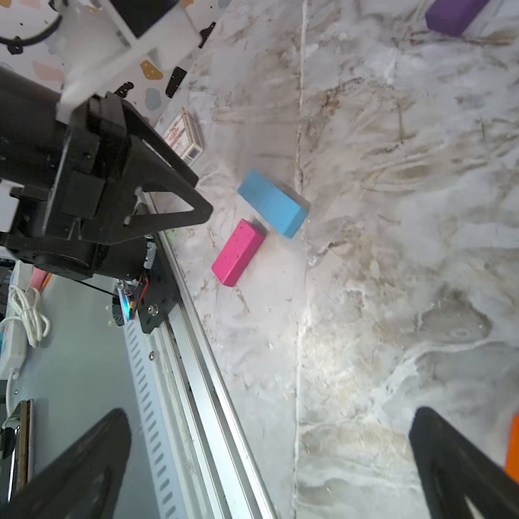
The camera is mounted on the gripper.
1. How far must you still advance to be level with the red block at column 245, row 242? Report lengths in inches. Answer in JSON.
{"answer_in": 7.7}
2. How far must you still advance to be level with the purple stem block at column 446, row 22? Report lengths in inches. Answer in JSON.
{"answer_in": 7.9}
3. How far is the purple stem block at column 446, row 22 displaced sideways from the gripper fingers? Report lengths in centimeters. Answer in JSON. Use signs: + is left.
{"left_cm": -12.7}
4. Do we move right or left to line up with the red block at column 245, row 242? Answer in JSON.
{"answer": "left"}
